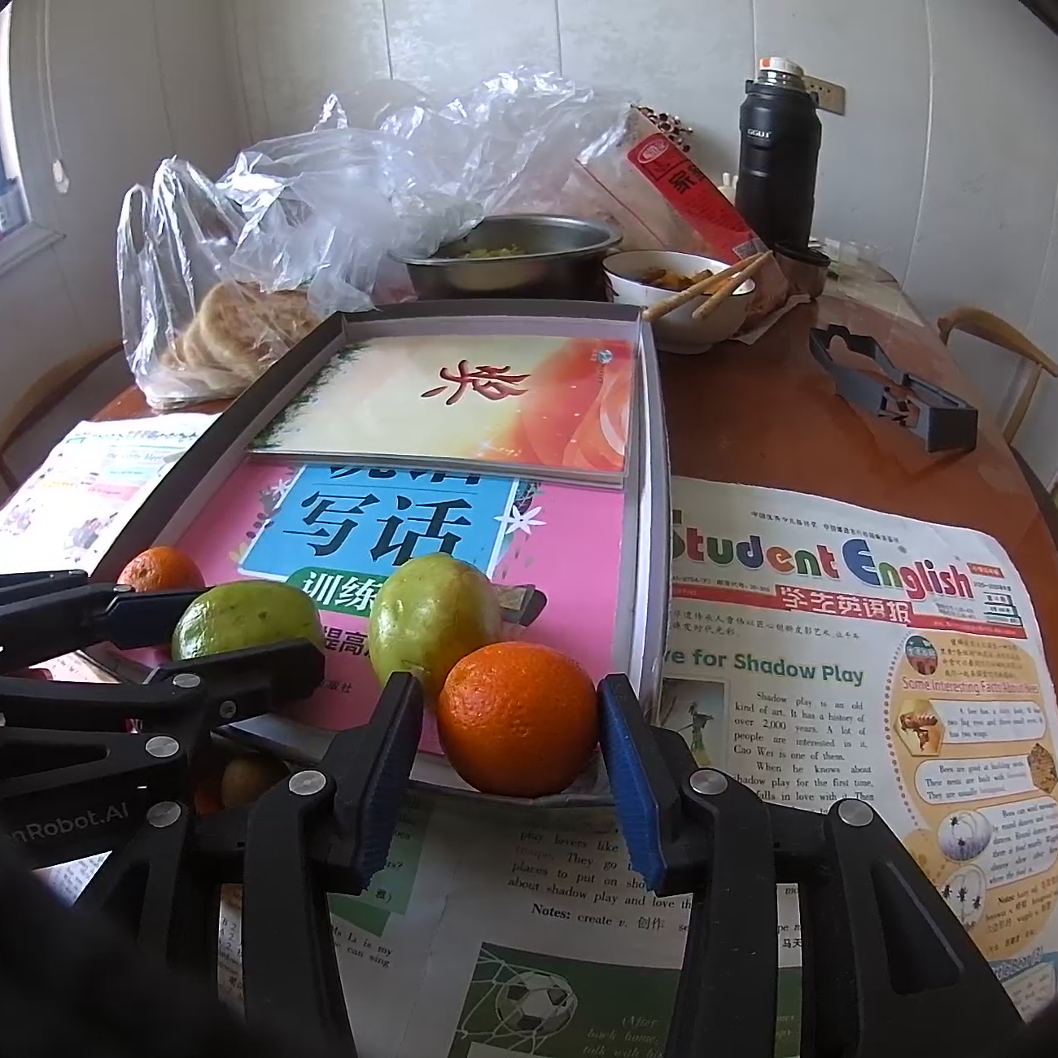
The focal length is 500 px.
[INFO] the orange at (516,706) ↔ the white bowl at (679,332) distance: 28.1 centimeters.
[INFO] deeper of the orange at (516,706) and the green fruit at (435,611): The green fruit.
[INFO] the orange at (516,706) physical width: 3.5 centimeters.
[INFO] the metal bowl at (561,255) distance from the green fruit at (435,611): 27.6 centimeters.
